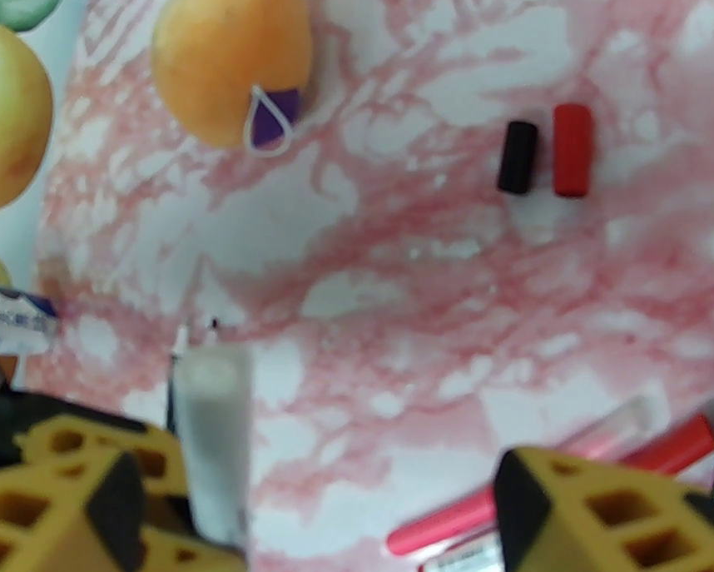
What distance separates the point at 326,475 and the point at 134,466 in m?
0.208

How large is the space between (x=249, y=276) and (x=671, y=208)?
9.62 inches

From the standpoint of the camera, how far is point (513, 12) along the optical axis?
0.803ft

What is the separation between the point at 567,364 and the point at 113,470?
185mm

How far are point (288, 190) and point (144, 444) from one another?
21.3 cm

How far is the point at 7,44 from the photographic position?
0.610m

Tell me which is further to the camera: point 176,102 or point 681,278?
point 176,102

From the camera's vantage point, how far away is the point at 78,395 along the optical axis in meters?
0.479

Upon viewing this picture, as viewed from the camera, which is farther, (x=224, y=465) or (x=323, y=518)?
(x=323, y=518)

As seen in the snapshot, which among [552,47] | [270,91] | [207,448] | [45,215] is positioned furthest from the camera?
[45,215]

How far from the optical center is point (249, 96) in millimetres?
270

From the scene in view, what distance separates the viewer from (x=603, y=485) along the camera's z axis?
7.6 cm

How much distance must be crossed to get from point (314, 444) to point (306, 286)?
0.292 feet

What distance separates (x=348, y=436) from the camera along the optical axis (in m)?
0.282

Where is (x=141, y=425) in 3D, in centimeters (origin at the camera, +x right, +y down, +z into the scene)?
(-6.2, 4.2, 15.0)

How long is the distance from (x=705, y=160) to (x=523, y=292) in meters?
0.098

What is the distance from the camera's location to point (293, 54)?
0.905 ft

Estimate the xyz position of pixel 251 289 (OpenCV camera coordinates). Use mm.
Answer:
(-64, 2, 340)

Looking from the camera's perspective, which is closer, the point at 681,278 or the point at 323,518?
the point at 681,278

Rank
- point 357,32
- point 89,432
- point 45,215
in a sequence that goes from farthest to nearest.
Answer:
point 45,215, point 357,32, point 89,432

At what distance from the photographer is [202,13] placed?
25.6 cm

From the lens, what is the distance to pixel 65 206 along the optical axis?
55.1 cm

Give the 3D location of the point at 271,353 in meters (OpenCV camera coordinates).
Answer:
(-0.049, 0.040, 0.323)
